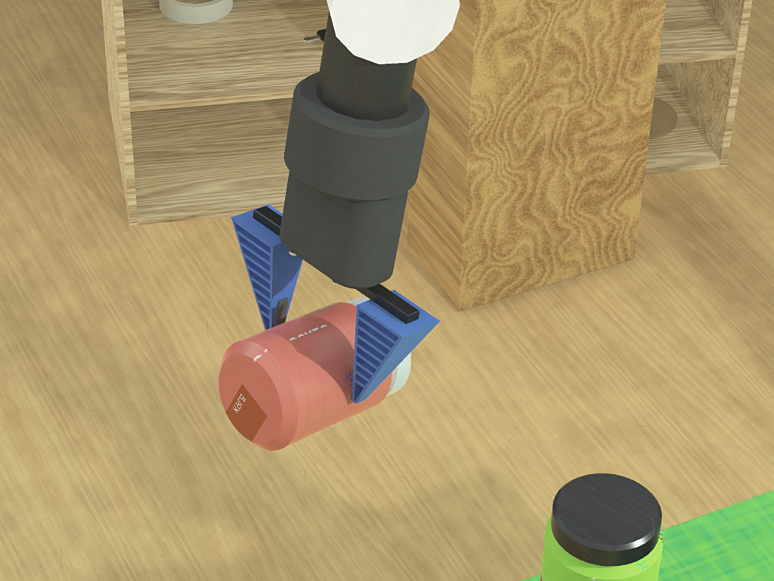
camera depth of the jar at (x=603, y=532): 1.00 m
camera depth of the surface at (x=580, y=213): 2.33 m
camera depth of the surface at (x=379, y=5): 0.97 m
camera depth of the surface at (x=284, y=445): 1.09 m
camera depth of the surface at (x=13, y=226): 2.45 m
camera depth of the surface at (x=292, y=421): 1.08 m
